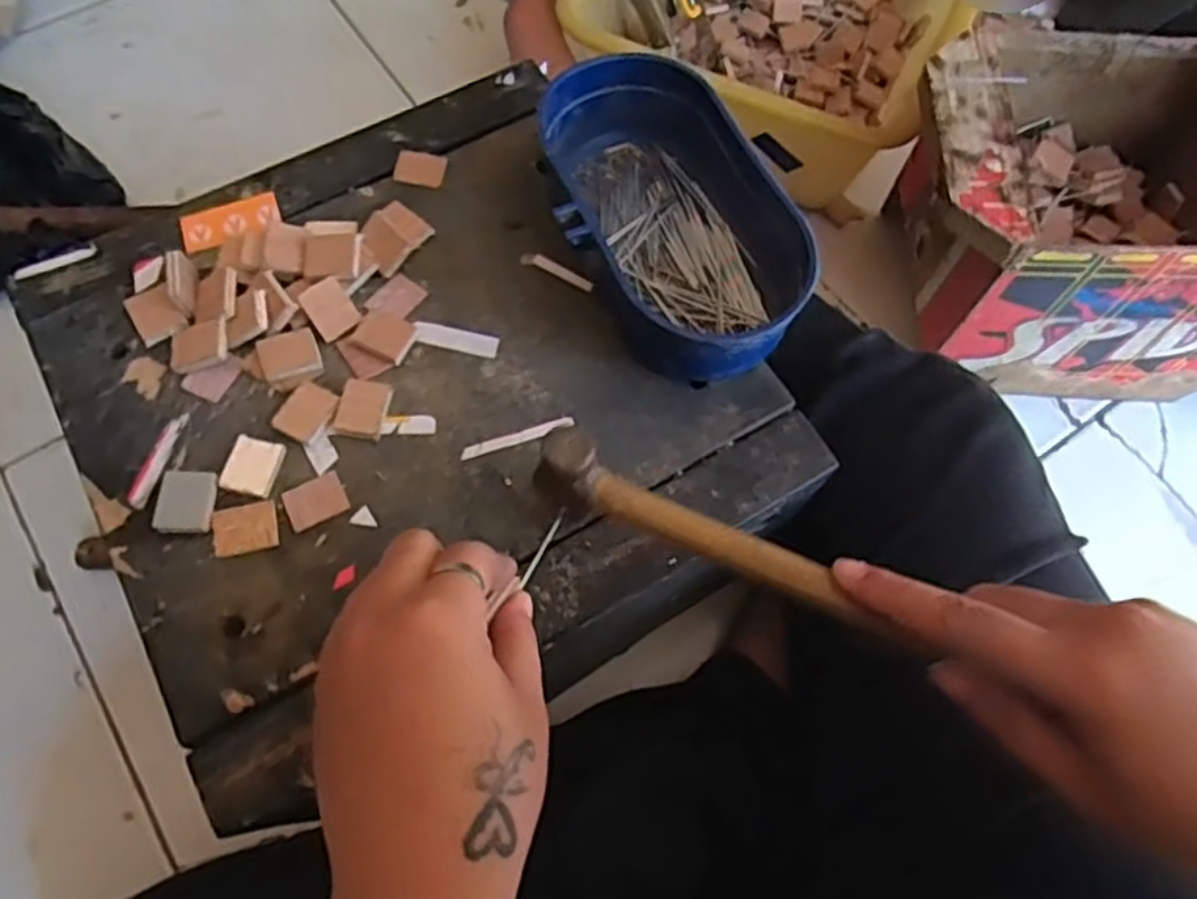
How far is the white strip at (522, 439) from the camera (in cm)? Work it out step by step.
Opposite edges: (460, 456), (574, 420)
Real size ≈ 5.1 cm
Size in the image = √((574 − 460)² + (456 − 420)²) = 120 px
Focal length ≈ 800 px
Depth = focal length × real size / size in the image = 800 × 5.1 / 120 = 34.0 cm
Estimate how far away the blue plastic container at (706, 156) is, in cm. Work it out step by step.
Opposite edges: (611, 55), (749, 369)
Real size ≈ 15.5 cm
Size in the image = √((749 − 611)² + (369 − 55)²) = 343 px
Depth = focal length × real size / size in the image = 800 × 15.5 / 343 = 36.2 cm
